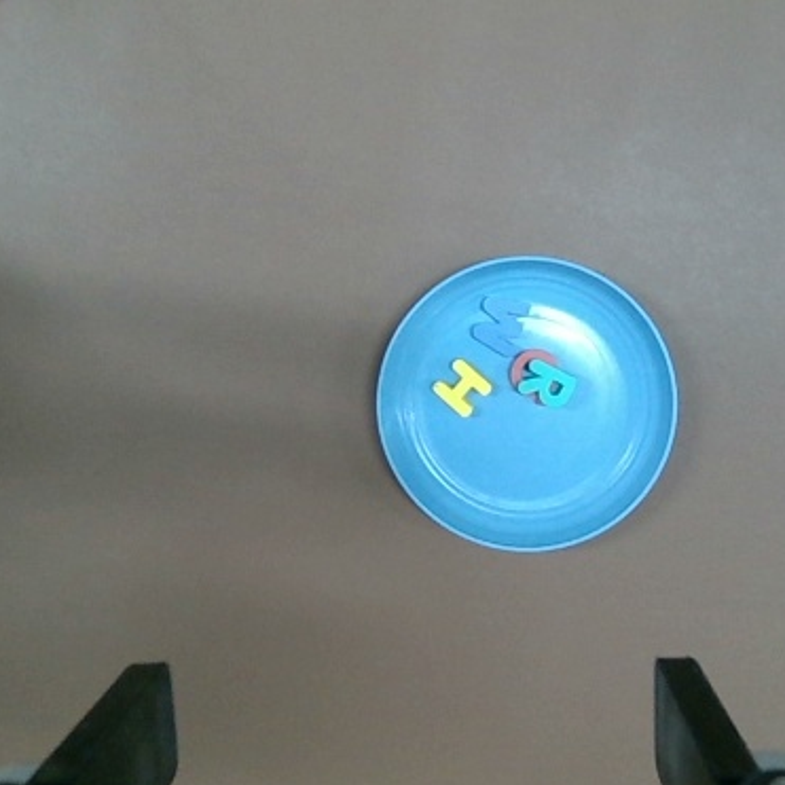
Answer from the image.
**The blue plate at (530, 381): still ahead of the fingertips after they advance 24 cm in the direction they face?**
yes

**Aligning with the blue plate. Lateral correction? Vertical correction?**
Needs 5.5 cm to the right and 0.9 cm up to point at the blue plate.

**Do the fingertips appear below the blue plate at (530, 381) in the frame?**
Yes.

